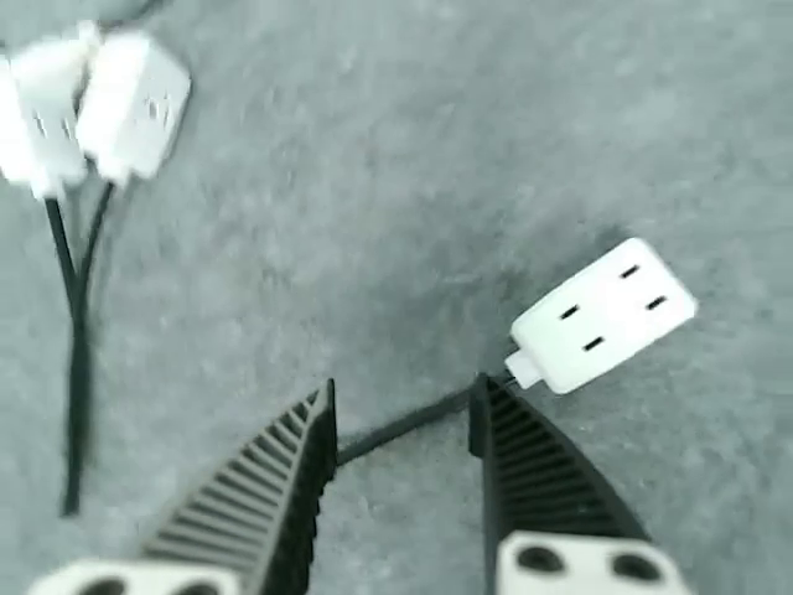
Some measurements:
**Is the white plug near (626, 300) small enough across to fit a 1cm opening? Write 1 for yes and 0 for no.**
0

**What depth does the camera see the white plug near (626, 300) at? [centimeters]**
17.6

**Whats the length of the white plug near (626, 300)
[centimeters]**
5.9

